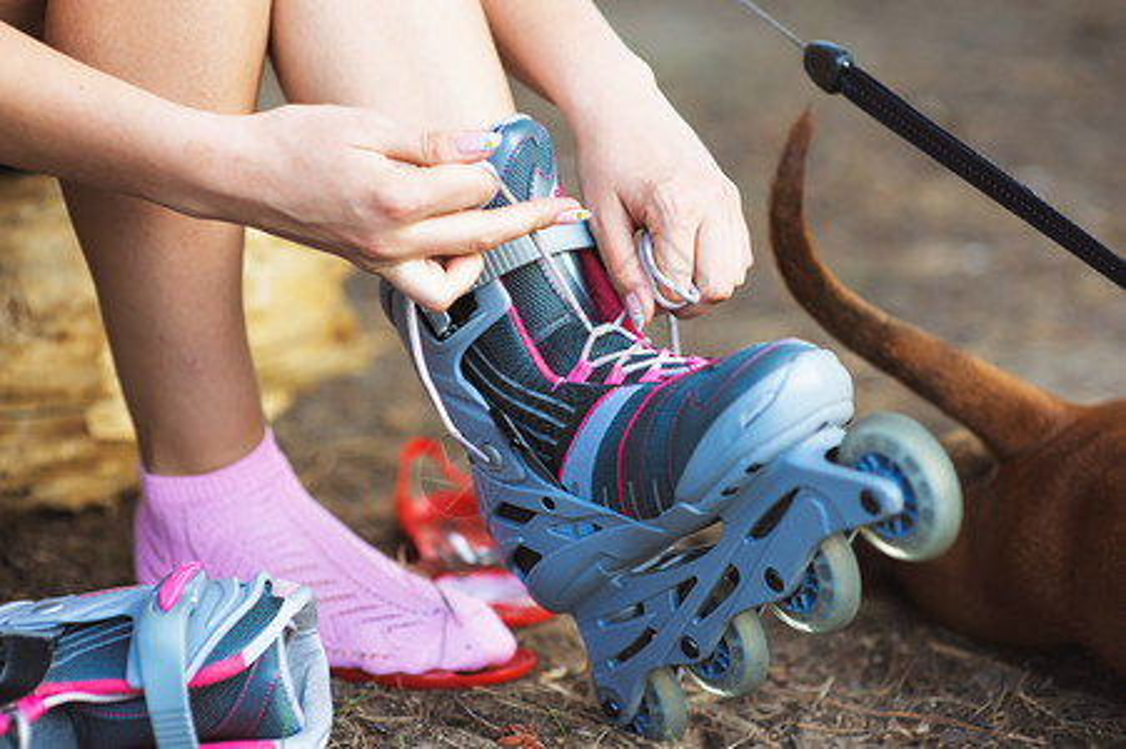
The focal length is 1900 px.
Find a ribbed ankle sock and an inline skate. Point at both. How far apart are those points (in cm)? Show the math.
Ribbed ankle sock: at (320, 560), depth ≈ 107.4 cm
Inline skate: at (662, 465), depth ≈ 90.3 cm
Offset in the image plane ≈ 19.5 cm
Depth offset = 107.4 − 90.3 = 17.1 cm
Distance = √(offset in the image plane² + depth offset²) = √(19.5² + 17.1²) = 25.9 cm
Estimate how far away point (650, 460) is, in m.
0.908
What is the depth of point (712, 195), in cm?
98.9
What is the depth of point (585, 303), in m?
1.002
